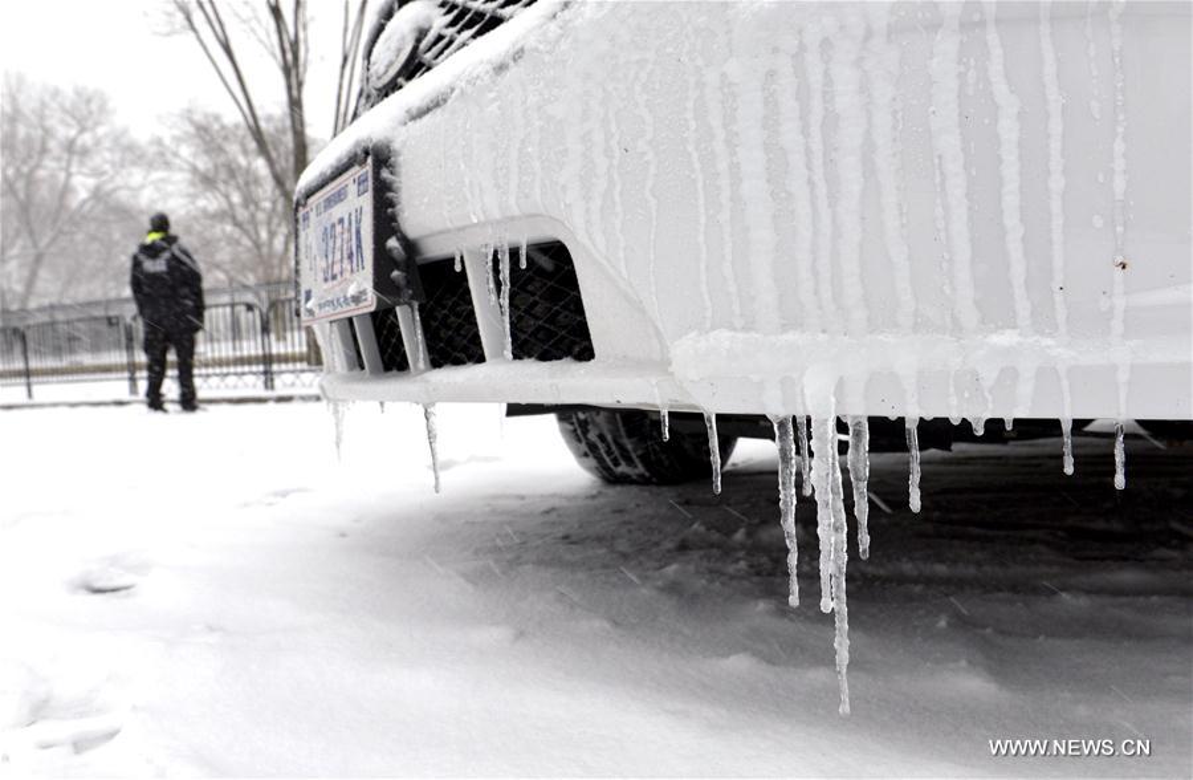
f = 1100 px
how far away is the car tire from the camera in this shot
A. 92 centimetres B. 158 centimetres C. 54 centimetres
B. 158 centimetres
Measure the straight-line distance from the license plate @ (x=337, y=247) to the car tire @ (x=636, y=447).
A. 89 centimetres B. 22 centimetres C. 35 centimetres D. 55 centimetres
D. 55 centimetres
